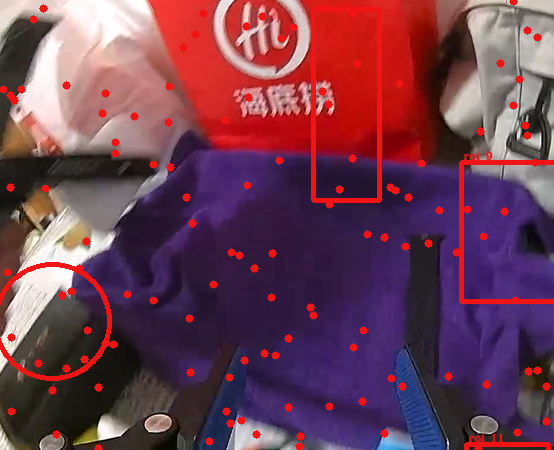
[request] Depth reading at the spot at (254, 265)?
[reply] 11.6 inches
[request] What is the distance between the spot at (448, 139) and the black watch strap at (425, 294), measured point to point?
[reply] 6.4 inches
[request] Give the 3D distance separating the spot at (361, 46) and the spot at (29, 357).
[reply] 13.1 inches
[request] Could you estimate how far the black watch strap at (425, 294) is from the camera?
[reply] 9.1 inches
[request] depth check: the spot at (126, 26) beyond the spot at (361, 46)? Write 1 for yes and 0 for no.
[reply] 1
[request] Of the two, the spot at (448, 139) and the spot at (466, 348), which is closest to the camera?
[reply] the spot at (466, 348)
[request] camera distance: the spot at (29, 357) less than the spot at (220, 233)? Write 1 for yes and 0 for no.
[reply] 1
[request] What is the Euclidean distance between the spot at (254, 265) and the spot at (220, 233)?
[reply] 2.2 inches
